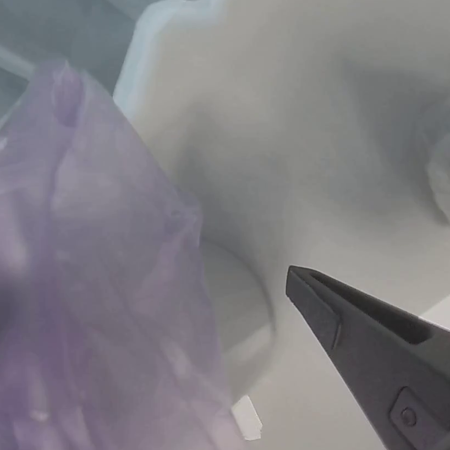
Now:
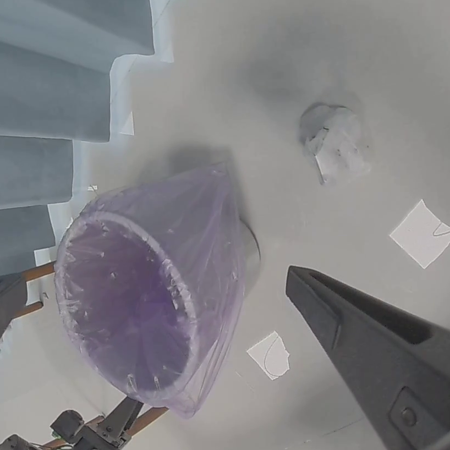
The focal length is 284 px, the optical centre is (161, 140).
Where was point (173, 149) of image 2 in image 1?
[190, 135]
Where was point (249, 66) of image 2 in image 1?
[338, 30]
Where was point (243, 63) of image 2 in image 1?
[330, 25]
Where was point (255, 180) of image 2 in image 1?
[312, 210]
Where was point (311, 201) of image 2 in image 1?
[403, 270]
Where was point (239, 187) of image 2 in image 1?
[279, 215]
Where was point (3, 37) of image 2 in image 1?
out of view
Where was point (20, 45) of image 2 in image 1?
out of view
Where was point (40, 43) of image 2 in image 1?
out of view
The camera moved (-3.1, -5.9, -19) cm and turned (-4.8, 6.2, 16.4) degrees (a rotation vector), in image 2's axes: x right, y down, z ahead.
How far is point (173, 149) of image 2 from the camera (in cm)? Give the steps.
Same point in image 1: (190, 135)
Lens distortion: small
Corrected for the turn = (190, 135) rotated by (4.8, -6.2, -16.4) degrees = (154, 108)
Shift in y = 108 - 149 = -41 px
Pixels from centre = 108 - 140 = -32 px
Depth = (focal length × move down - pixels from centre × move ahead) / shift = (284 × (-5.9) - (-32) × (-19)) / (-41) = (-1675.6 - 608) / (-41) = -2283.6 / (-41) = 55.7 cm
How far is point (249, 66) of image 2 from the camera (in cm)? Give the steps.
Same point in image 1: (338, 30)
Lens distortion: too large to triangulate
Depth ≈ 45.3 cm
